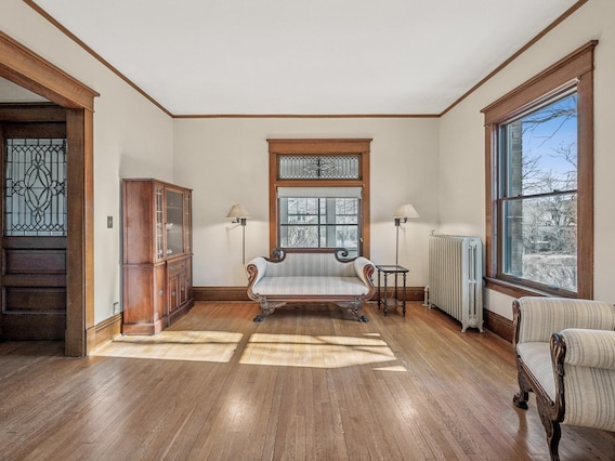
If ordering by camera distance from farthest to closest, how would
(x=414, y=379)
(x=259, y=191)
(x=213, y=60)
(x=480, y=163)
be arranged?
(x=259, y=191) > (x=480, y=163) > (x=213, y=60) > (x=414, y=379)

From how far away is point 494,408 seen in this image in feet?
7.74

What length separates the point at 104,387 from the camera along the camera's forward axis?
2.69m

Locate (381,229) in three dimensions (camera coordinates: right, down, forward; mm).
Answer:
(1142, -8, 5531)

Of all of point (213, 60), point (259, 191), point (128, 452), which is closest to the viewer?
point (128, 452)

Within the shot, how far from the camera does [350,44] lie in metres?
3.30

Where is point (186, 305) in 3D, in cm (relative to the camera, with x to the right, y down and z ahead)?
(-167, 104, 496)

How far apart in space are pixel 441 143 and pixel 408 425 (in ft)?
14.3

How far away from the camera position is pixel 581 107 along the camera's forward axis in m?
2.72

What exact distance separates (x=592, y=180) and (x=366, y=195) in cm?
311

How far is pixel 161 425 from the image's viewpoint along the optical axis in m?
2.16

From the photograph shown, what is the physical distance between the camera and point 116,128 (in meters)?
3.93

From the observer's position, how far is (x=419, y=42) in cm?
328

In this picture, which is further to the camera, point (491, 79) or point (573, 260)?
point (491, 79)

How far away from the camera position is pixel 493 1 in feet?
8.77

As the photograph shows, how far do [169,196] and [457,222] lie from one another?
3.82 m

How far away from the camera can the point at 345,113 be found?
17.6 feet

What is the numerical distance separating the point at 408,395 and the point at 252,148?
163 inches

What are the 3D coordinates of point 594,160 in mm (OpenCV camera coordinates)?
(2080, -505, 2603)

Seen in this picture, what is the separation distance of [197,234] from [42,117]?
2.45 meters

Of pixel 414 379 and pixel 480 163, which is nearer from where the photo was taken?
pixel 414 379

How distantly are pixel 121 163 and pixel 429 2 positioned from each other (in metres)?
3.43

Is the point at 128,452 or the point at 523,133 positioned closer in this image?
the point at 128,452
